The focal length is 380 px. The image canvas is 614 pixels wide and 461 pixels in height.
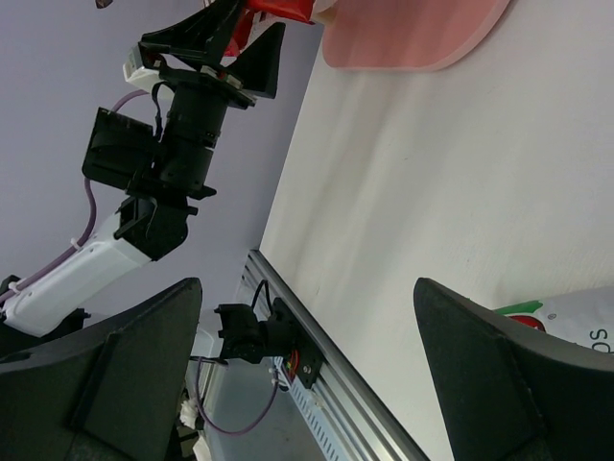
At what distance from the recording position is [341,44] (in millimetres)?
645

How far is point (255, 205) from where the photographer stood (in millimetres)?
893

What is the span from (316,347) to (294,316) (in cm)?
8.9

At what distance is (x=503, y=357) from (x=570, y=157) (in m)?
0.326

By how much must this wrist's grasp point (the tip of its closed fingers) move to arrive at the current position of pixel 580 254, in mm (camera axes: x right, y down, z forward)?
(228, -2, 161)

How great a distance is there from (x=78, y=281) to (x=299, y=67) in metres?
0.616

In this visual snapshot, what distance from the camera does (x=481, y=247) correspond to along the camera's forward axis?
0.392m

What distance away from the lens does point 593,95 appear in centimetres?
32.0

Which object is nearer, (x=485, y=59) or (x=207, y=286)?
(x=485, y=59)

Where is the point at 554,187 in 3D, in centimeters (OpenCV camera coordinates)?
(22.1, -4.2, 33.7)

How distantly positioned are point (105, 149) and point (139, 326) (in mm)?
319

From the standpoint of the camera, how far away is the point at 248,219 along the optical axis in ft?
2.956

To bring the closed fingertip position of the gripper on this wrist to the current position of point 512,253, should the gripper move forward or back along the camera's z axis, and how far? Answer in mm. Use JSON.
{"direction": "forward", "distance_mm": 212}

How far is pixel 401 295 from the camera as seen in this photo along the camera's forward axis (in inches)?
18.87

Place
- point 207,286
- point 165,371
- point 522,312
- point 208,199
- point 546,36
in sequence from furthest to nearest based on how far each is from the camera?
point 207,286 → point 208,199 → point 546,36 → point 522,312 → point 165,371

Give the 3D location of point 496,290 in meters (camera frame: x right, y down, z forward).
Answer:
(0.184, 0.055, 0.370)

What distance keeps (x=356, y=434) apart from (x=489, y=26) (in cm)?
52.7

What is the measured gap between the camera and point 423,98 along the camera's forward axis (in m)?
0.497

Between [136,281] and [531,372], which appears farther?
[136,281]

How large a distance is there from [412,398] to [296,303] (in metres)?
0.305

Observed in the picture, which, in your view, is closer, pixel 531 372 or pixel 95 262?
pixel 531 372

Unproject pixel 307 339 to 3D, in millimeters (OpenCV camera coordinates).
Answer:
(-6, 176, 632)

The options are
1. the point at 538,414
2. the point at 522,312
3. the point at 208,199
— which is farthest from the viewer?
the point at 208,199

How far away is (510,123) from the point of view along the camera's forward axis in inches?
15.07

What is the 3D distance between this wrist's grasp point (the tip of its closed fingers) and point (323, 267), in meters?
0.496

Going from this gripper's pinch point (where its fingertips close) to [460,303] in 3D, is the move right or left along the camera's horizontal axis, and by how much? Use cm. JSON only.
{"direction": "right", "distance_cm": 4.5}

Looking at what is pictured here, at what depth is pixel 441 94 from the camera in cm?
46.9
